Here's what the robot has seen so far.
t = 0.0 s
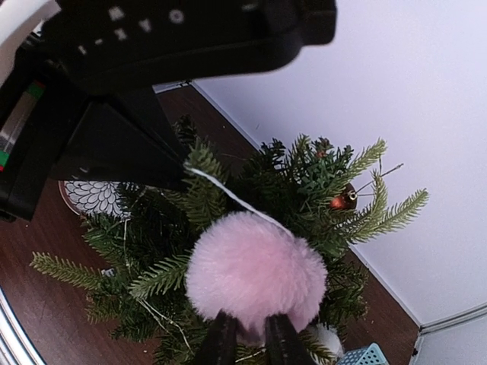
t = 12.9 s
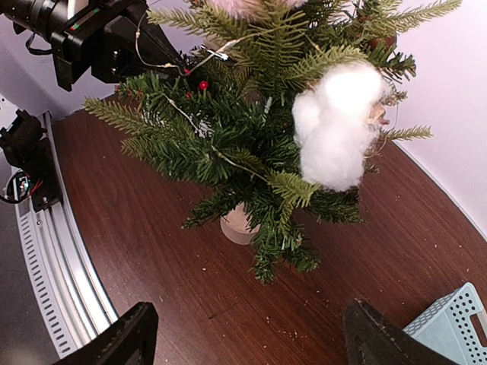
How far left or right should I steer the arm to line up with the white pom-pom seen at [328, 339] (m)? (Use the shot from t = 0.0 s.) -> Right by 0.047 metres
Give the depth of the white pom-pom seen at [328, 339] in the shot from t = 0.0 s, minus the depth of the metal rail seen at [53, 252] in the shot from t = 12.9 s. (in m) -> -0.219 metres
